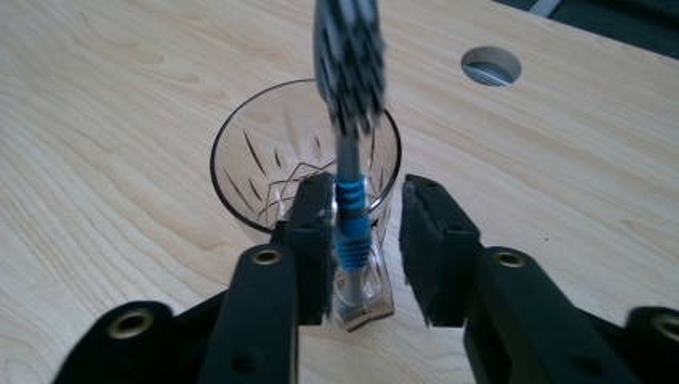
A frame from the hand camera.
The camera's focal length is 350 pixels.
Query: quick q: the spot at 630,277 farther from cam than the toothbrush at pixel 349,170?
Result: yes
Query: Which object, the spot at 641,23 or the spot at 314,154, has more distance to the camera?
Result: the spot at 641,23
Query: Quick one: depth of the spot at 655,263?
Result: approx. 0.209 metres
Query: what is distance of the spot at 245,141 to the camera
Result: approx. 0.164 metres
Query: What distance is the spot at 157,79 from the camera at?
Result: approx. 0.313 metres
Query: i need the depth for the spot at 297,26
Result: approx. 0.338 metres
